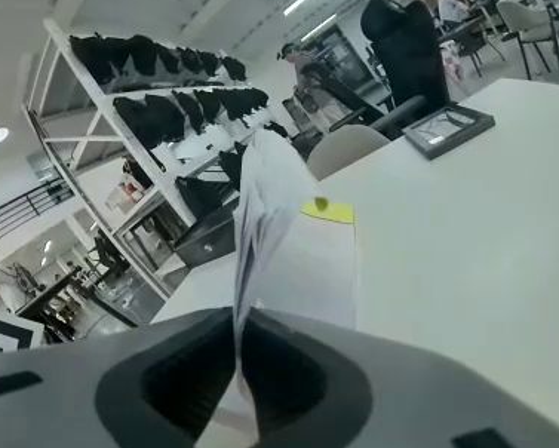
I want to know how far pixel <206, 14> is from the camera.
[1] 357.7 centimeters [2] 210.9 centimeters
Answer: 2
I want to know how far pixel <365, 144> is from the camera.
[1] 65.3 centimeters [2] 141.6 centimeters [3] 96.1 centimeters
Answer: 1
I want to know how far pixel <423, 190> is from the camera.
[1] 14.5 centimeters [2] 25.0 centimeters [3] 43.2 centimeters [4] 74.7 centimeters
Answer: 2
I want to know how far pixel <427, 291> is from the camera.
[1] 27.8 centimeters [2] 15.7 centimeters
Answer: 2
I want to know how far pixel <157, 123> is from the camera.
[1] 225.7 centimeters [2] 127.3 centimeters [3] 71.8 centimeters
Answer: 3
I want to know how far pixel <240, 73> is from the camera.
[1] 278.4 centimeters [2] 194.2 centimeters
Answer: 2
